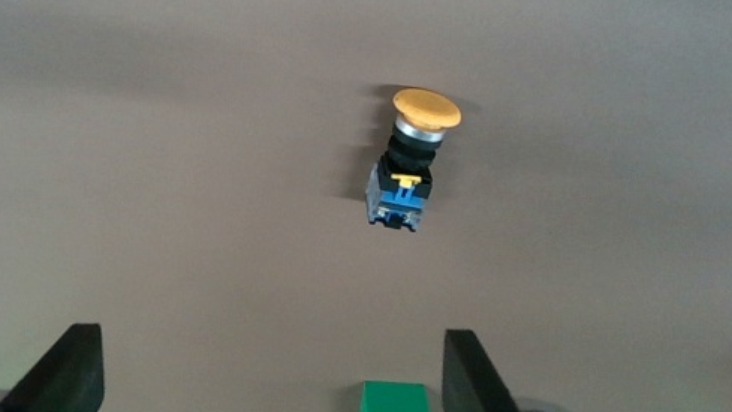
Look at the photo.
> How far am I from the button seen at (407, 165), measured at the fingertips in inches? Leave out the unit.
7.3
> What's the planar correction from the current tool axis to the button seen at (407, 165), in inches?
right: 2.6, then up: 1.3
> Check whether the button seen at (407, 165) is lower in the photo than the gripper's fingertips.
no
